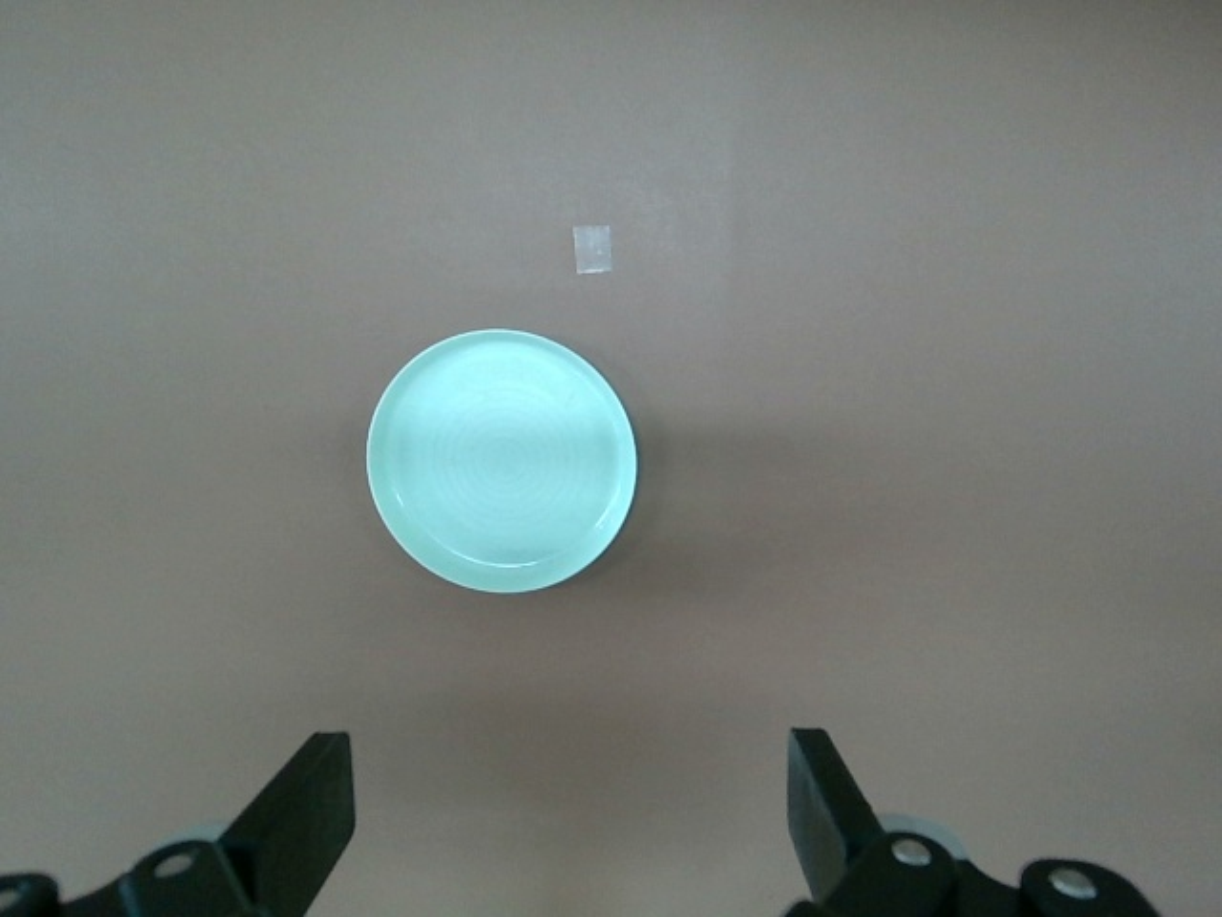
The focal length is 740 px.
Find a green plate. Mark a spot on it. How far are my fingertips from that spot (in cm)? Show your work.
Where the fingertips would meet: pixel (570, 746), depth ~ 16.4 cm
Green plate: pixel (503, 447), depth ~ 52.2 cm
Ahead = object depth - fingertip depth = 52.2 - 16.4 = 35.8 cm
Right of the fingertips ~ -7.0 cm
Down from the fingertips ~ -7.5 cm
Total distance = sqrt(ahead**2 + right**2 + down**2) = sqrt(35.8**2 + (-7.0)**2 + (-7.5)**2) = 37.2 cm
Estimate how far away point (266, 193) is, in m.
0.485
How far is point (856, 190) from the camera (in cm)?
48.6
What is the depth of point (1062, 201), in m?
0.487
